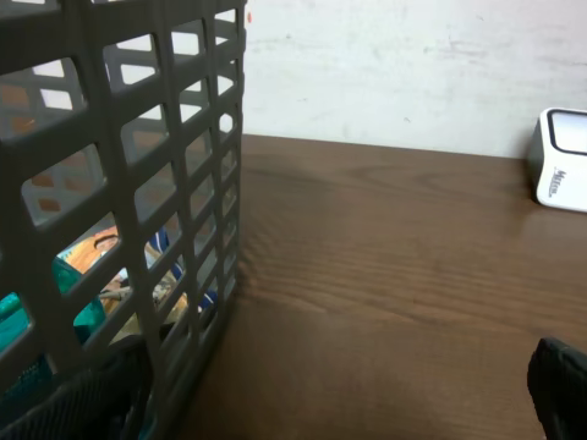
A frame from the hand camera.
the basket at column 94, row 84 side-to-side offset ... 6 cm to the left
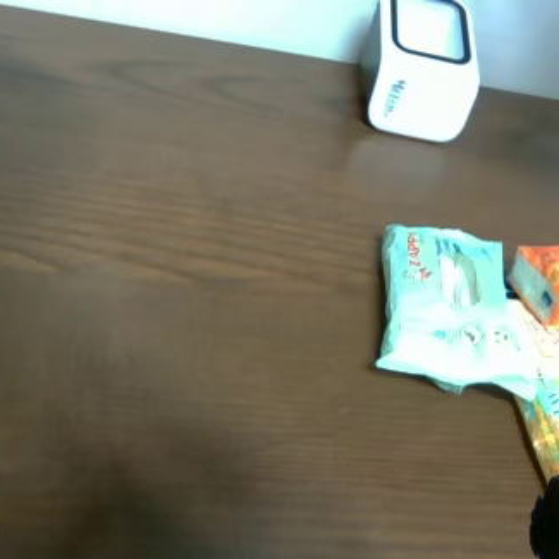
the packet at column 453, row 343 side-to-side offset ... 10 cm to the right
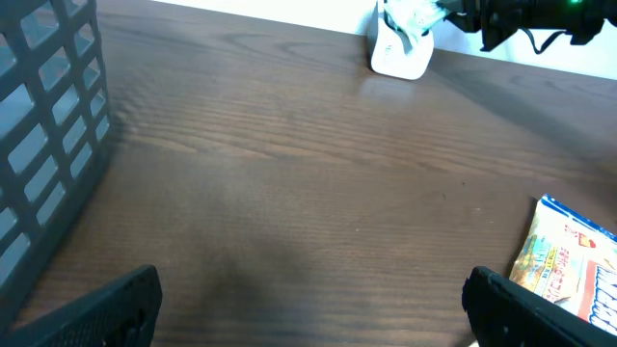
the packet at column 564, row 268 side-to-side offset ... 21 cm to the right
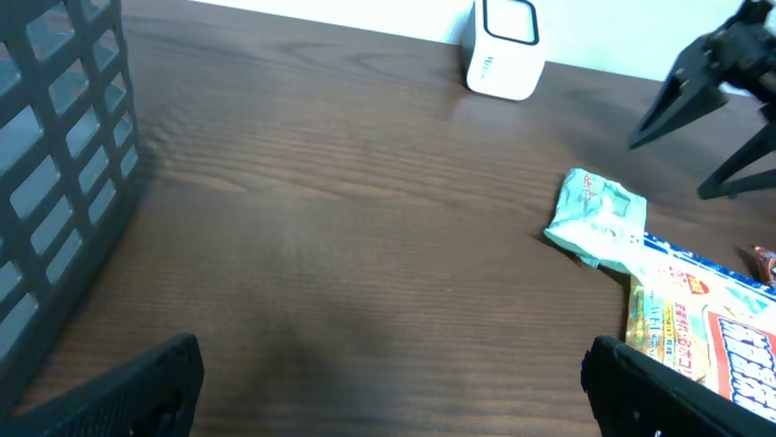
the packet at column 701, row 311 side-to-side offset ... 22 cm to the right
